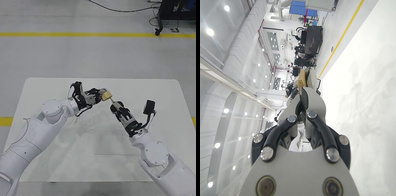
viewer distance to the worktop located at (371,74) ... 0.25 m
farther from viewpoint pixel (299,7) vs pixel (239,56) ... pixel (299,7)
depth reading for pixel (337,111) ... 0.45 m
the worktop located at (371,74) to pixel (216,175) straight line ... 5.37 m
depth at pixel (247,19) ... 3.78 m
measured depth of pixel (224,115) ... 3.53 m
